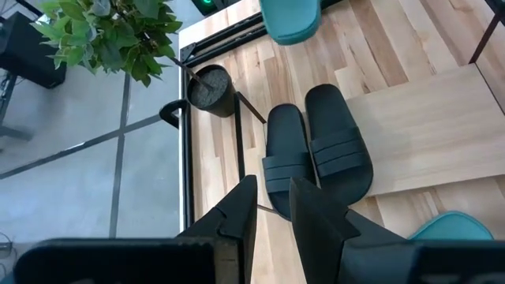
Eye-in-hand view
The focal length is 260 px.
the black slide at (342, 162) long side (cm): 23.8
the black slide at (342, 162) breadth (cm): 8.8
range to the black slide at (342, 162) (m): 0.440
